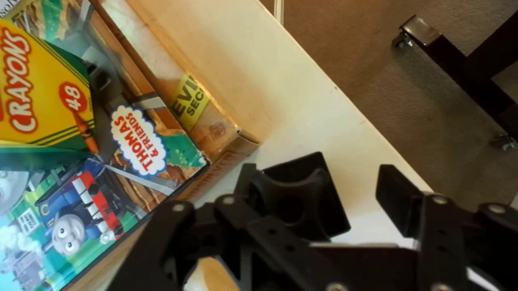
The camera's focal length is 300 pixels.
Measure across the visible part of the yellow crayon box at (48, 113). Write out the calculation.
Actual size ≈ 8.4 cm
Endpoints: (48, 43), (48, 169)
Apparent size = 169 - 43 = 126 px
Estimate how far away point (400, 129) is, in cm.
121.8
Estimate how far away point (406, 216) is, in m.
0.146
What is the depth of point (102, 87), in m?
0.216
